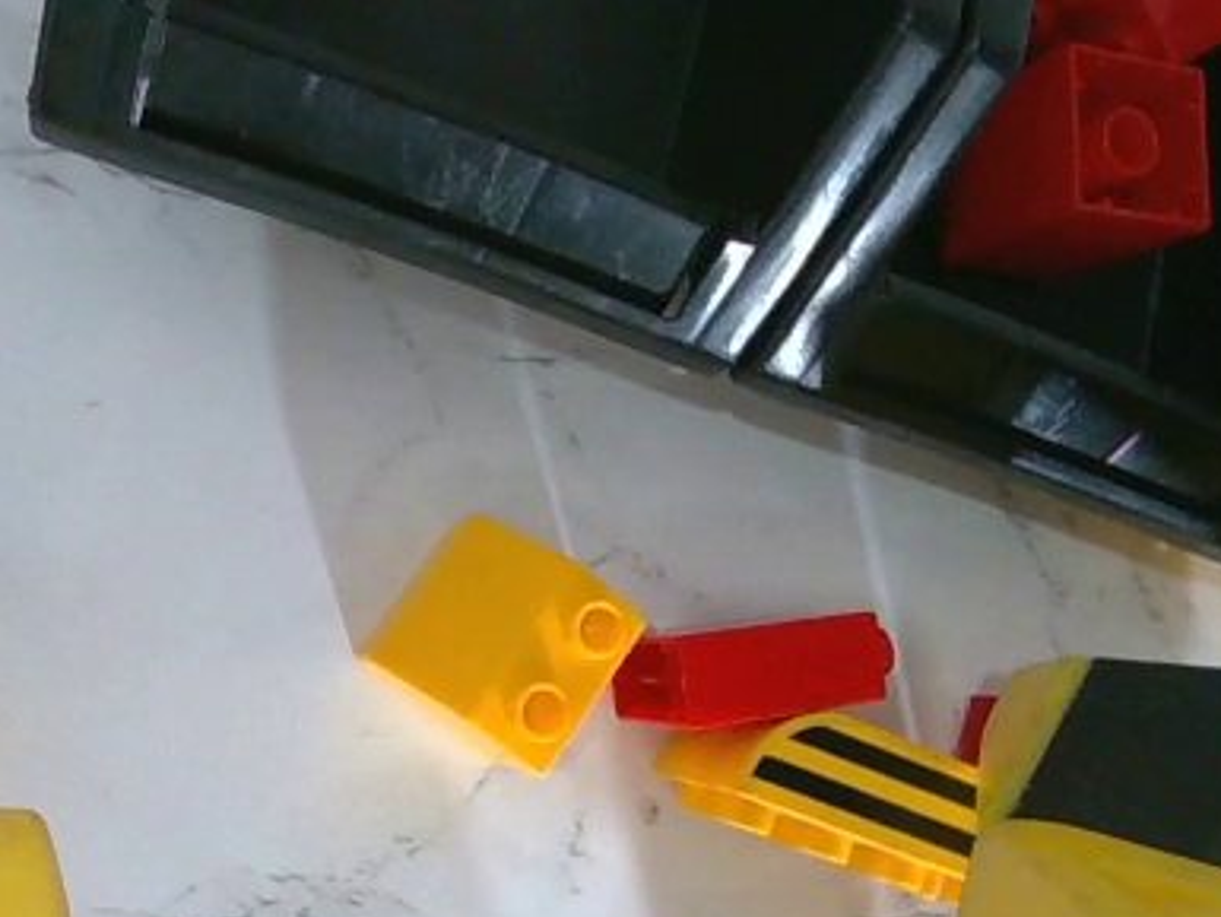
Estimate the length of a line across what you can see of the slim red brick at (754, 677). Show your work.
Real span ~ 1.6 cm
Endpoints: (749, 626), (759, 723)
Apparent span = sqrt((759 - 749)**2 + (723 - 626)**2) = 98 px
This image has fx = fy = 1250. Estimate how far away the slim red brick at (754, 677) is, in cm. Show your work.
Distance = focal length * real span / apparent span = 1250 * 1.6 / 98 = 20.4 cm
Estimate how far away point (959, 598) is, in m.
0.26
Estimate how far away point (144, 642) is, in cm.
20.8
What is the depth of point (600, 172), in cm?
19.5
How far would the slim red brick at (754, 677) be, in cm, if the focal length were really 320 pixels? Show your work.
Distance = focal length * real span / apparent span = 320 * 1.6 / 98 = 5.2 cm
